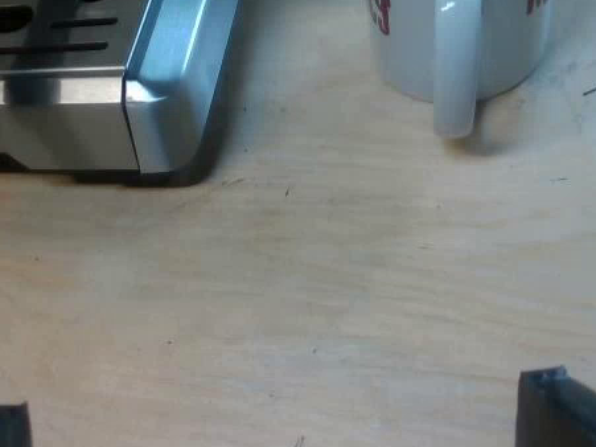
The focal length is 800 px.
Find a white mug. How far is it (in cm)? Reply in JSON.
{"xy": [464, 12], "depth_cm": 29.6}
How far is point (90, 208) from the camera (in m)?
0.383
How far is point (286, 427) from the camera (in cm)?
30.1
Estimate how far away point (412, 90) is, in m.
0.373
